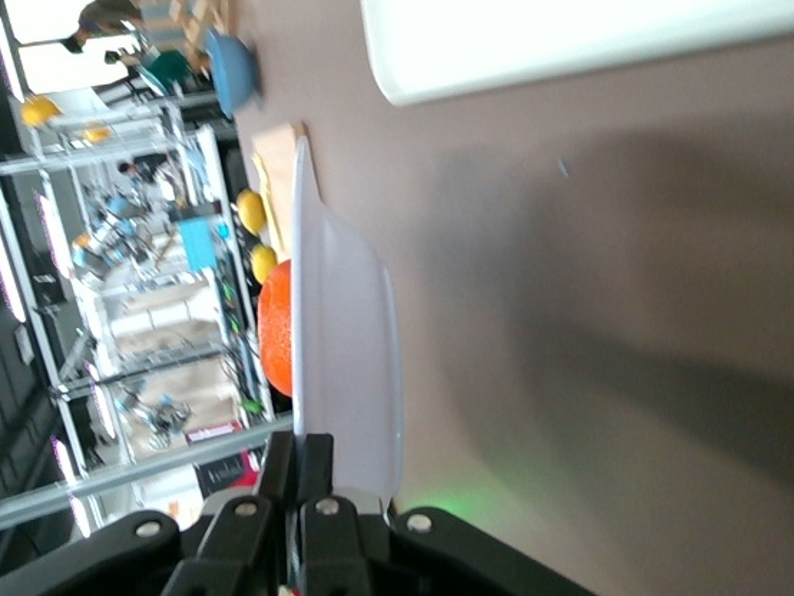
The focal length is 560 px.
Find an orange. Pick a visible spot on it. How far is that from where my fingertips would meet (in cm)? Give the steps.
Where the fingertips would meet: at (302, 460), depth ≈ 16.4 cm
Orange: at (275, 291), depth ≈ 24.6 cm
Forward = object depth - fingertip depth = 24.6 - 16.4 = 8.2 cm
Right of the fingertips ≈ -1.7 cm
Down from the fingertips ≈ -4.5 cm
Distance = √(forward² + right² + down²) = √(8.2² + (-1.7)² + (-4.5)²) = 9.5 cm
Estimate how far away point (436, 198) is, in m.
0.388
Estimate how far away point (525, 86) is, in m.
0.268
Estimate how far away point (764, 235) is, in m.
0.174
